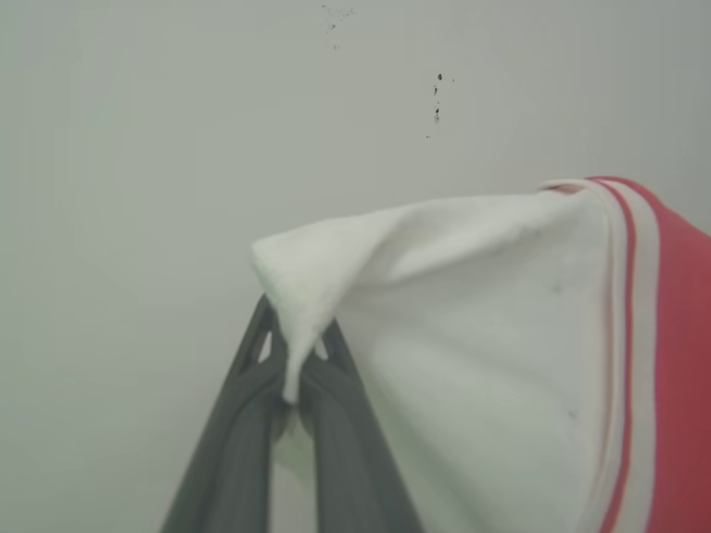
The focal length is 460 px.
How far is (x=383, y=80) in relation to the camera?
406mm

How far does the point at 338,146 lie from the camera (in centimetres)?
38.9

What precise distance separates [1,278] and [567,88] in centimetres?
53.4

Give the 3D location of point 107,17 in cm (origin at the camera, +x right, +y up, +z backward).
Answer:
(-20.3, 20.5, -34.8)

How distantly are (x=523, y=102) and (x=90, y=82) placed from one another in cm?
38.1

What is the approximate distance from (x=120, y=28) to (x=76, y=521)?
0.448m

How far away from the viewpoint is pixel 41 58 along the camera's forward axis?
33.8 cm

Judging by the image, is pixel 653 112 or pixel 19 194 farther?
pixel 653 112

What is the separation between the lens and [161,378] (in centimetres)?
40.7

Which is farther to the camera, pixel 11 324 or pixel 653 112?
pixel 653 112

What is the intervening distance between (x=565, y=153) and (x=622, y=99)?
9.3 centimetres

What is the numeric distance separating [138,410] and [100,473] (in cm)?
7.0

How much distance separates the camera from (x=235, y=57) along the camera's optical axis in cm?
37.8

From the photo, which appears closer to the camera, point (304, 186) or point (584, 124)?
point (304, 186)

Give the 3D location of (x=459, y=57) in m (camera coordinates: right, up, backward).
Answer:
(0.093, 0.190, -0.420)

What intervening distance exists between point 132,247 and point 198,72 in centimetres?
16.0

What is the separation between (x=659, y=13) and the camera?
0.456 m

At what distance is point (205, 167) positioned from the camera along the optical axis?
381 millimetres

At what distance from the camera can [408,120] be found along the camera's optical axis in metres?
0.404

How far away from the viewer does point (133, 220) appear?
375mm

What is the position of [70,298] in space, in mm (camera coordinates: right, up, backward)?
(-249, -28, -373)
